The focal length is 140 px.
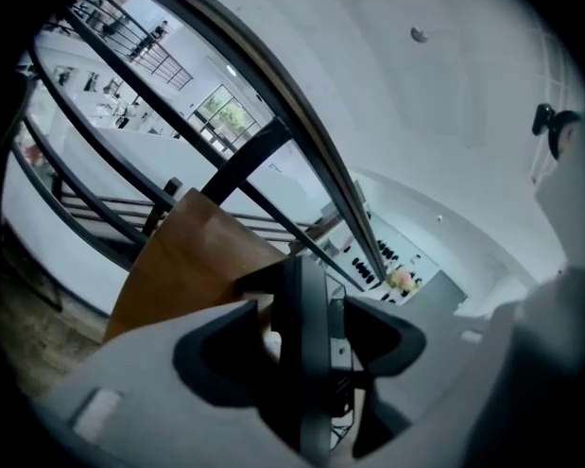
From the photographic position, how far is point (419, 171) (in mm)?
1834

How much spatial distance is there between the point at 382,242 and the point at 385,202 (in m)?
1.261

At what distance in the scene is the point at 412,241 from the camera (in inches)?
135.66

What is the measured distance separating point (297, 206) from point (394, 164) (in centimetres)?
207.9

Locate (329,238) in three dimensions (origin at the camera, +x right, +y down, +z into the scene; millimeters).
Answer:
(816, 106, 3099)

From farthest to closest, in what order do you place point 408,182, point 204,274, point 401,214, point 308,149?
point 401,214, point 408,182, point 308,149, point 204,274

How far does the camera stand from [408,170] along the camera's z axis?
1.982 meters

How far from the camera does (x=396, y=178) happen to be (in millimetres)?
2089

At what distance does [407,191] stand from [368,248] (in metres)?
2.091

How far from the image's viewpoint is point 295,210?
8.546 ft

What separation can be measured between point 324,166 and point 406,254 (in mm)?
4381

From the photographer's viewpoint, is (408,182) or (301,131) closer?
(301,131)

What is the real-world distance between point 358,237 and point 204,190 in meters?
0.653

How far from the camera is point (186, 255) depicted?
0.581ft

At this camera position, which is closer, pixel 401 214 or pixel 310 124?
pixel 310 124

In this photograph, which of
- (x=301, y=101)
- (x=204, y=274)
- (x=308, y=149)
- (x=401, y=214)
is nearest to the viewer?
(x=204, y=274)

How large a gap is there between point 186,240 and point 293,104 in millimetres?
372

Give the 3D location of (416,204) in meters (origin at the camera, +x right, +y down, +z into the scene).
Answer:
(3.276, -0.766, 3.030)

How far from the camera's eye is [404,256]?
11.114 feet

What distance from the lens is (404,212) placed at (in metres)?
3.459

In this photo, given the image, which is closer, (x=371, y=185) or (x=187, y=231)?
(x=187, y=231)

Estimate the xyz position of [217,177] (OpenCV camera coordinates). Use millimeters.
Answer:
(-179, -135, 306)

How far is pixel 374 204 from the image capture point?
14.408ft
